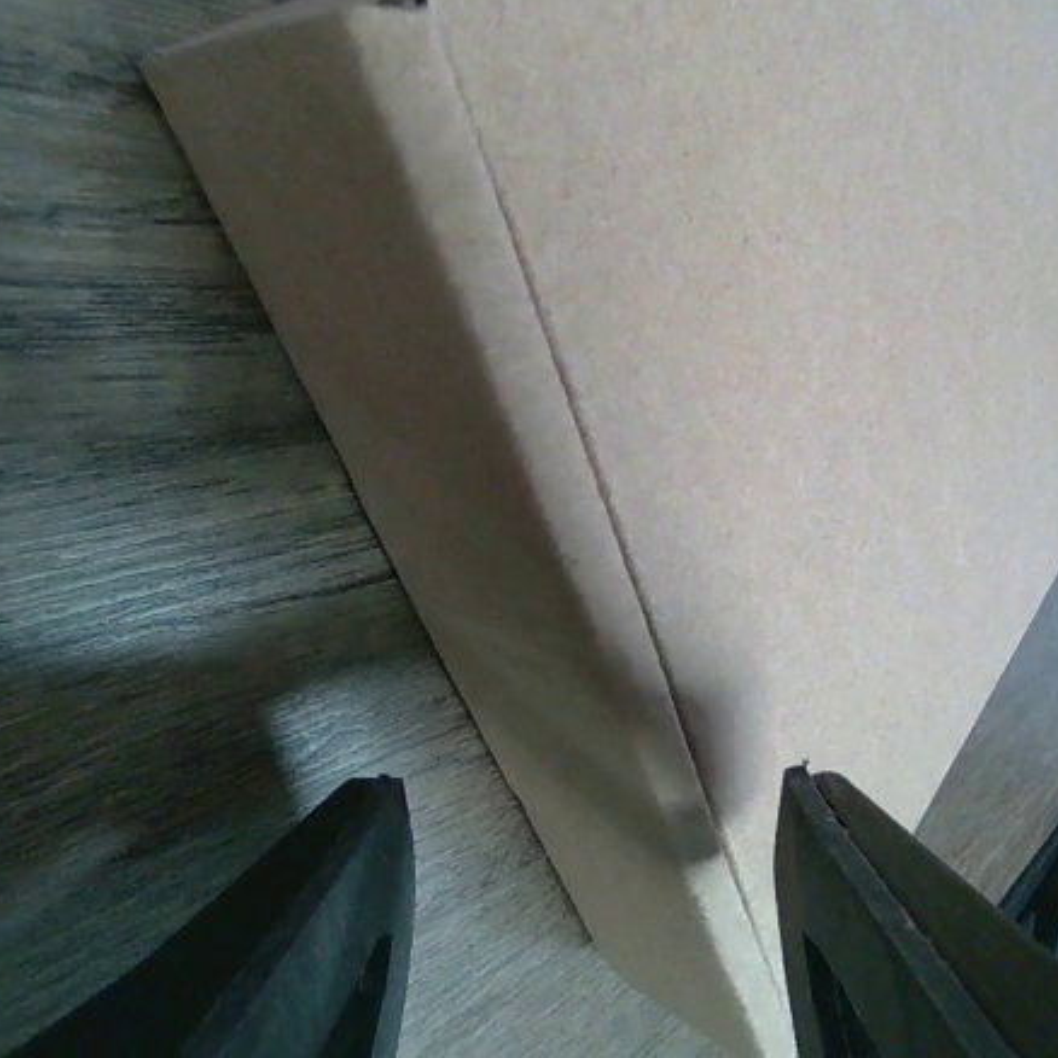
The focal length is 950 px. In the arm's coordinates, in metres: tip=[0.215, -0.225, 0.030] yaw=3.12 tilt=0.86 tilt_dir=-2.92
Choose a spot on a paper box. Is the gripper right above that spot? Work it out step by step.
Paper box: pixel (716, 254)
Going straight down, the gripper lands at: (435, 748)
Error right in the image: about 0.009 m
Error up in the image: about 0.056 m
Image right, in the arm's axes = (cos(yaw), sin(yaw)) = (cos(3.12), sin(3.12)) = (-1.000, 0.022)
Image up, in the arm's axes = (-sin(yaw), cos(yaw)) = (-0.022, -1.000)
Move = error right * image right + error up * image up = 0.009 * (-1.000, 0.022) + 0.056 * (-0.022, -1.000) = (-0.010, -0.056) m
Target = tip + move = (0.215, -0.225) + (-0.010, -0.056) = (0.205, -0.281) m
Length of the move = sqrt((-0.010)^2 + (-0.056)^2) = 0.057 m
Lined up (within 0.02 m)? 0.057 >= 0.02, so no
